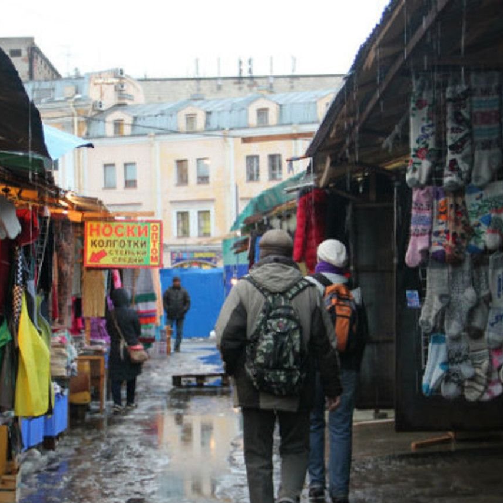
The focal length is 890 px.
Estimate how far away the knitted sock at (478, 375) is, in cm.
572.3
